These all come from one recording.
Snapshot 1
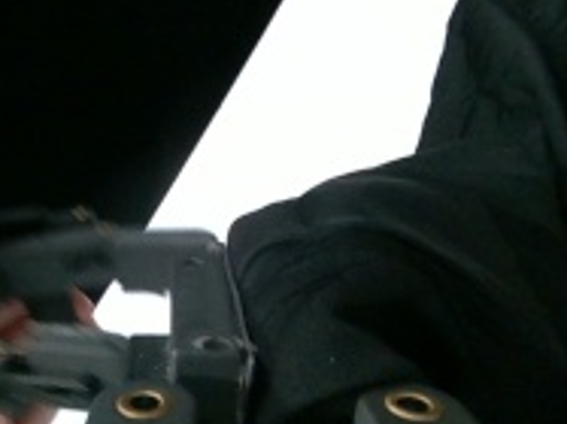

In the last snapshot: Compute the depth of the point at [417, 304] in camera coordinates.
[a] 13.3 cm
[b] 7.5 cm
a

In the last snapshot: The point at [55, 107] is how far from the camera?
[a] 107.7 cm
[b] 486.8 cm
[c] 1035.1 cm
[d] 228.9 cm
a

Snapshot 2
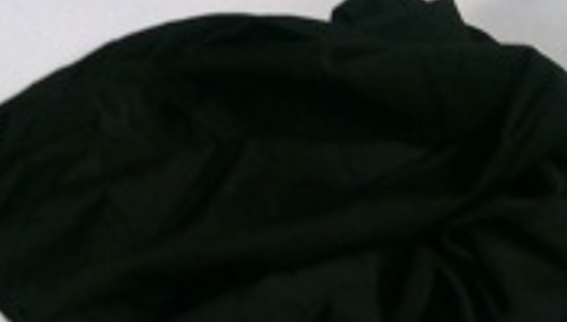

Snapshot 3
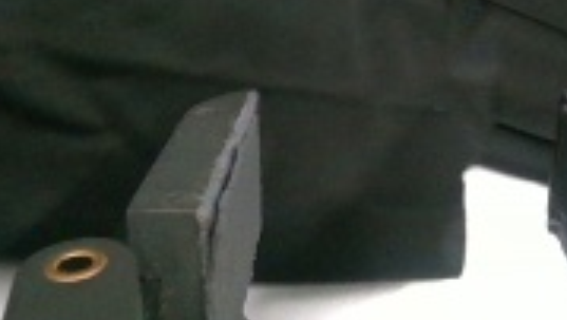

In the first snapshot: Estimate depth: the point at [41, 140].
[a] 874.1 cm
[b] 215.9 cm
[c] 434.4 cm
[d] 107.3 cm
d

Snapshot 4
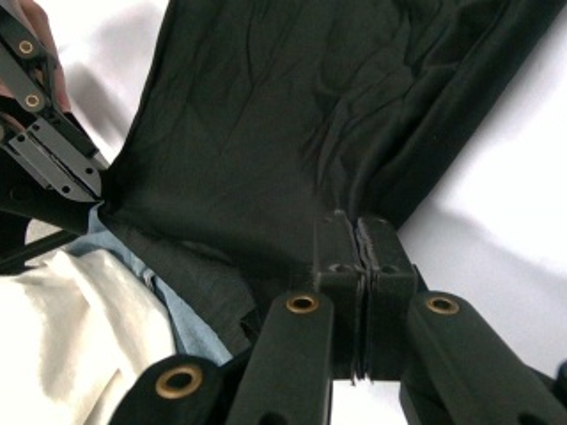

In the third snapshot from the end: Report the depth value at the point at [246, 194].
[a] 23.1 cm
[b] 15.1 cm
a

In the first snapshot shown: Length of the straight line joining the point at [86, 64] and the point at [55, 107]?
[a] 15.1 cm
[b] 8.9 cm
b

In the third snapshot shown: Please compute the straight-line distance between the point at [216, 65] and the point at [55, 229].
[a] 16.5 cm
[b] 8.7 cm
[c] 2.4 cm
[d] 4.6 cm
d

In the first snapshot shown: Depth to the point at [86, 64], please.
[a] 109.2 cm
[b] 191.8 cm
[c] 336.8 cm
a

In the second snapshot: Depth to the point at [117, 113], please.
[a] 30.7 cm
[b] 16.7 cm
a

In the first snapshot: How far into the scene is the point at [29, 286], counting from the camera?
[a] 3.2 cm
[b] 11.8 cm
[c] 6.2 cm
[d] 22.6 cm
d

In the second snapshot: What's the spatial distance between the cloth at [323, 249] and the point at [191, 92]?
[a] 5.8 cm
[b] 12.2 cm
b

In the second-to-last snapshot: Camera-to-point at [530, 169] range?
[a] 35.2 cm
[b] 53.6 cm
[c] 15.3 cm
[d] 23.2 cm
c

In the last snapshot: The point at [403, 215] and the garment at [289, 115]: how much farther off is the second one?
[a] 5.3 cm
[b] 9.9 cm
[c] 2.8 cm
a

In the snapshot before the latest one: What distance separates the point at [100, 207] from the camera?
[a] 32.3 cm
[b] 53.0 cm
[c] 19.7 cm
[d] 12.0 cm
d

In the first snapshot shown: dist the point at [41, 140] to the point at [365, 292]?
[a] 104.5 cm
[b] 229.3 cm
a

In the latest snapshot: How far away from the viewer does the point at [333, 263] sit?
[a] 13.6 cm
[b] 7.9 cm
b

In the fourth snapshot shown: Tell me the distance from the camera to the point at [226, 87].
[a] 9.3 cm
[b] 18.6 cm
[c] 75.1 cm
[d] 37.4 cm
b

